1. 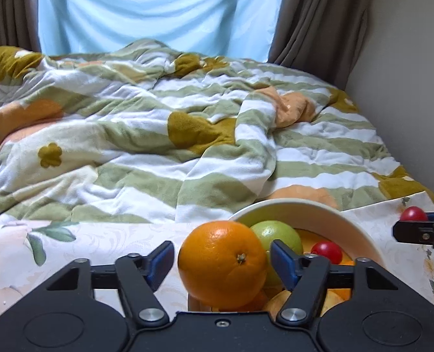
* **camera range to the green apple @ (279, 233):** 176 mm
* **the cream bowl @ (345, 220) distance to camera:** 216 mm
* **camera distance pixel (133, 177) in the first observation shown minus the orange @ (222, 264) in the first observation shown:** 369 mm
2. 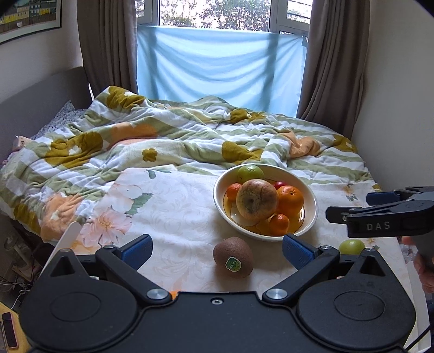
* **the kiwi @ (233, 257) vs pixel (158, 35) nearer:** The kiwi @ (233, 257)
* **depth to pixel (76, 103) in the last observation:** 1153 mm
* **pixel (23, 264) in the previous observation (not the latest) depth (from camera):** 168 mm
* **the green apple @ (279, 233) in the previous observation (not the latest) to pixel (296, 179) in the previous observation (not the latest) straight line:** 390 mm
